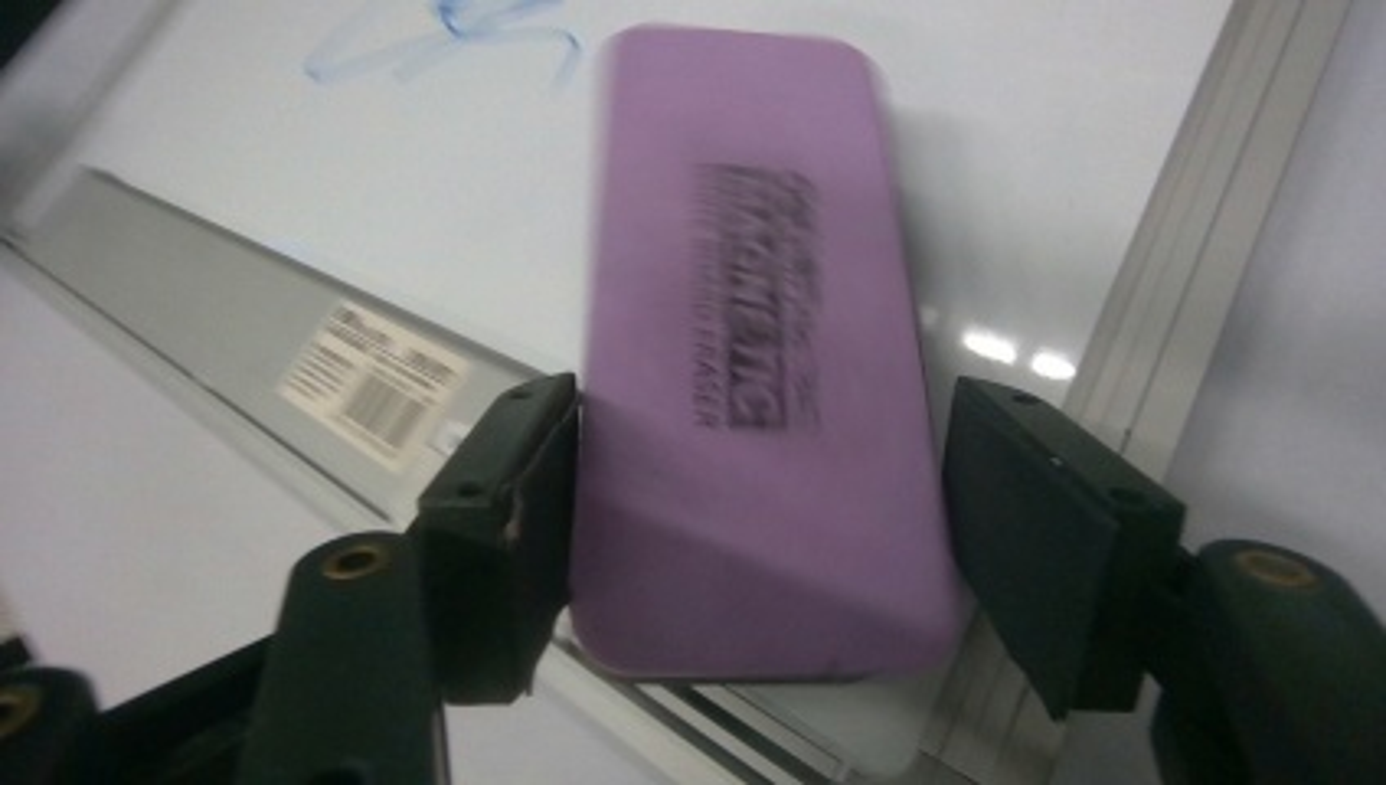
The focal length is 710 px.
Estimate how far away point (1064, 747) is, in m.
0.104
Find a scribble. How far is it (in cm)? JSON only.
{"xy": [416, 57], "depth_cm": 24.2}
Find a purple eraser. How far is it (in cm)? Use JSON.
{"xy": [763, 564], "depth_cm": 8.8}
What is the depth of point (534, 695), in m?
0.141
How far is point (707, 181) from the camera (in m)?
0.115
